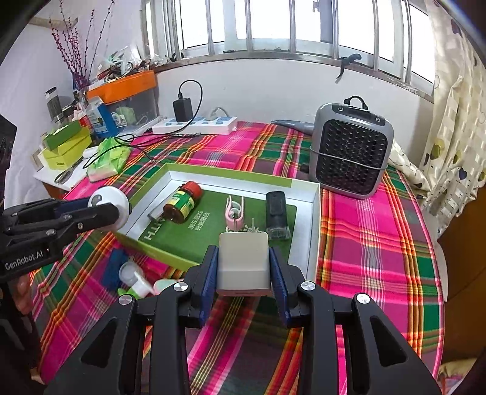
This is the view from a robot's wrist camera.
**In a NumPy image array indexed as img[row, col] with row 0 at the top, is the row index of the grey heater smaller than that of the white plug adapter?
(a) yes
(b) no**
a

**A hand reaching in from which edge of the photo is more likely to knock the grey heater, left or right?
(a) left
(b) right**
b

**If your eyes travel down the frame, which of the white plug adapter or the grey heater is the final one they meet?
(a) the white plug adapter
(b) the grey heater**
a

**If x runs from the photo's left edge rightward, is the red cap seen at 192,190's x minus the black block seen at 276,212's x positive?
(a) yes
(b) no**
b

**Which way does the pink clip slide in the picture if it's pulled away from the grey heater, left or right?
(a) left
(b) right**
a

**Printed on a clear overhead transparency and flipped over, which side of the red cap seen at 192,190 would the black block seen at 276,212 show up on, left or right?
(a) left
(b) right**
a

